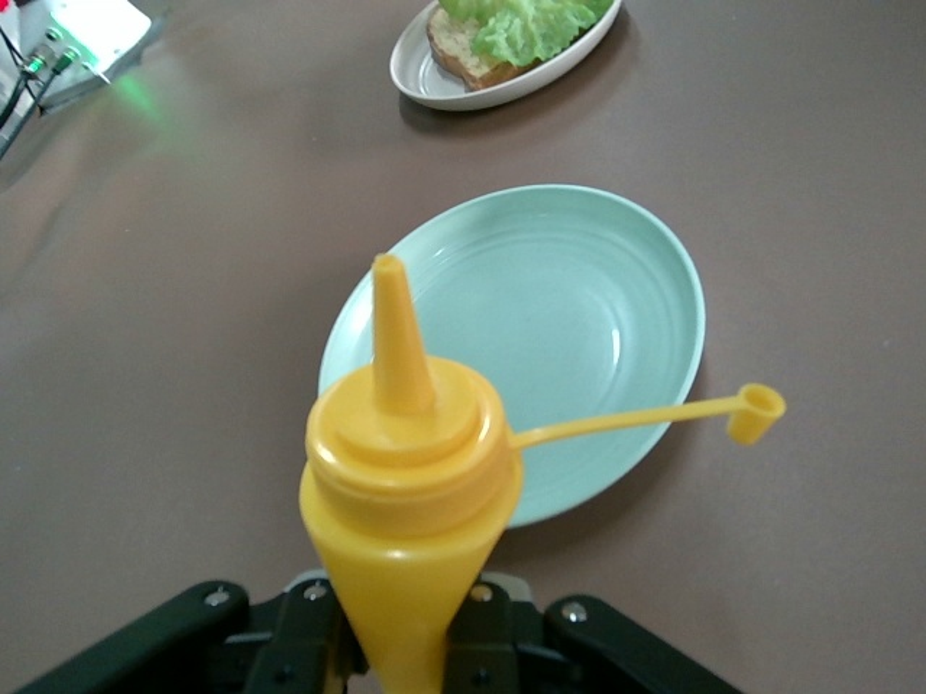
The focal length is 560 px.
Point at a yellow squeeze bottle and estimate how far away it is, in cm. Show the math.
Location: (410, 490)
Edge pixels: (306, 441), (507, 523)
Size in pixels = sqrt((507 - 306)**2 + (523 - 441)**2) = 217 px
Real size ~ 4.1 cm
Depth = focal length * real size / size in pixels = 560 * 4.1 / 217 = 10.6 cm
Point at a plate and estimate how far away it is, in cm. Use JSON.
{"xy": [557, 289], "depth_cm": 30.2}
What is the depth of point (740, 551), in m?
0.210
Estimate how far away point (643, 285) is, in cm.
27.6
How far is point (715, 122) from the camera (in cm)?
33.2
